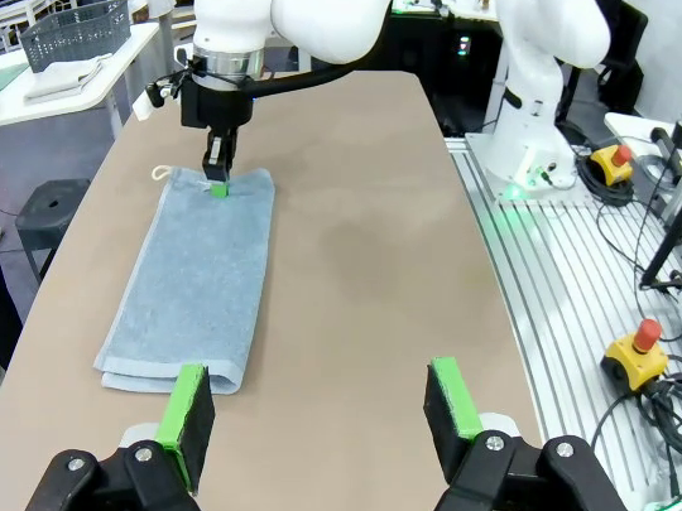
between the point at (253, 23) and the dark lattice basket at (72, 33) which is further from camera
dark lattice basket at (72, 33)
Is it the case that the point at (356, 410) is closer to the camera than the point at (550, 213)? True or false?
true
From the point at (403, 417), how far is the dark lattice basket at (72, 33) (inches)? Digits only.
49.2
